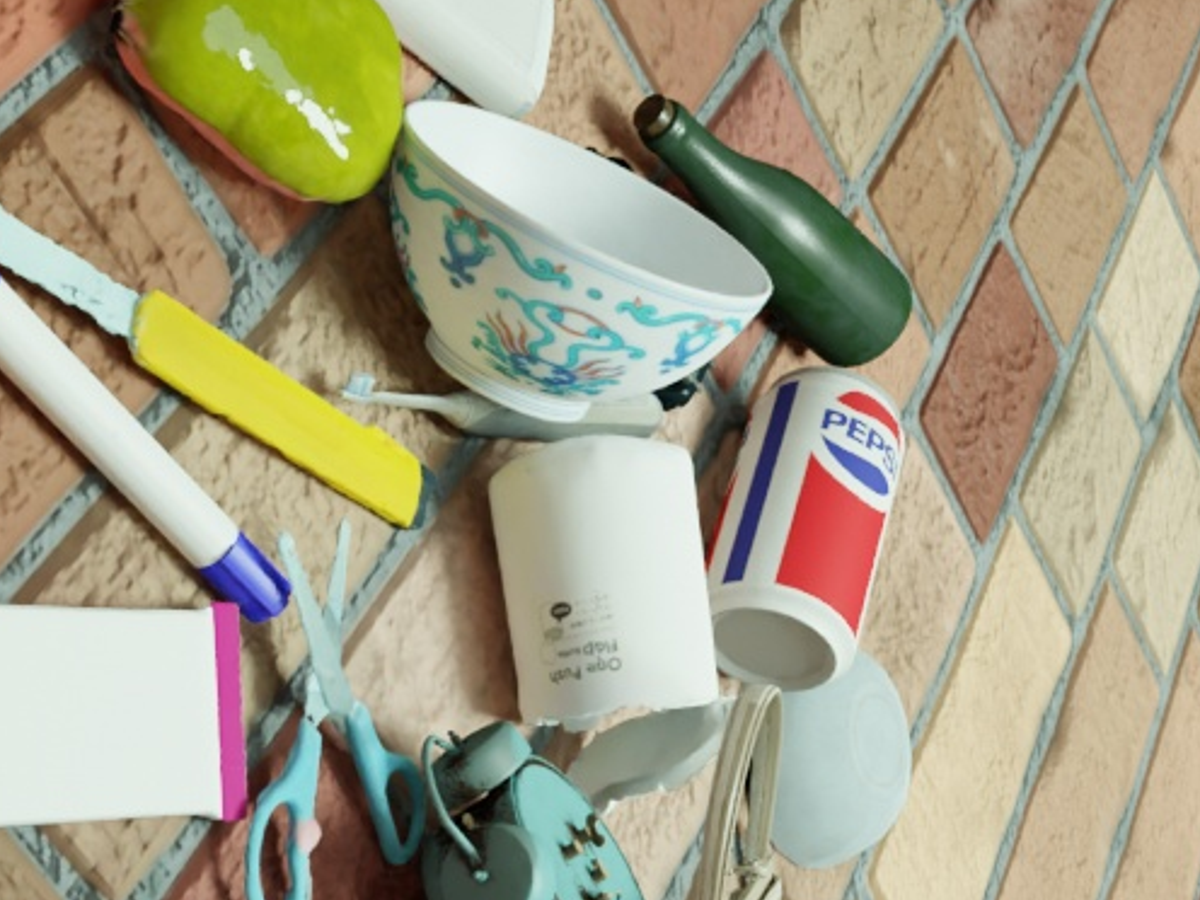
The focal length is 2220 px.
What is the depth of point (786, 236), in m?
0.950
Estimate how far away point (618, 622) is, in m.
0.784
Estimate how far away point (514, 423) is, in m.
0.820
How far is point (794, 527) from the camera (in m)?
0.913
